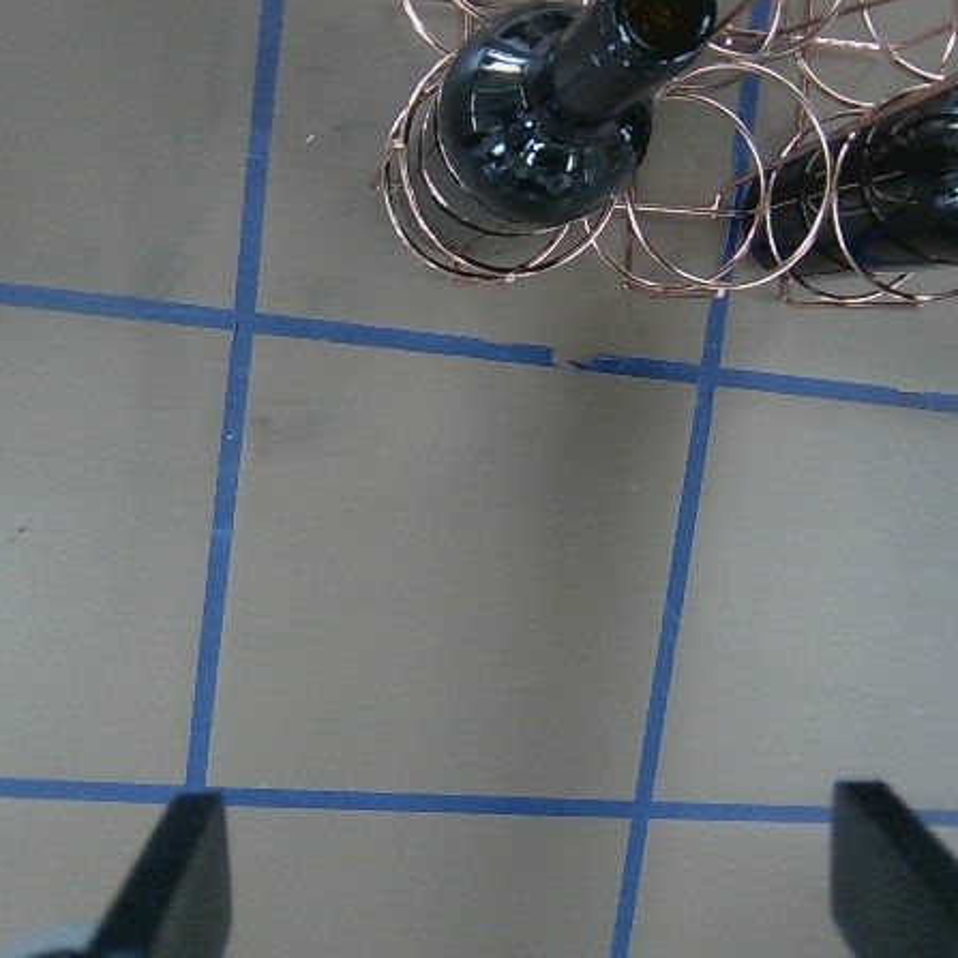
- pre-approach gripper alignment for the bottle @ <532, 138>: right: 1 cm and up: 14 cm
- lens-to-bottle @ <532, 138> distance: 31 cm
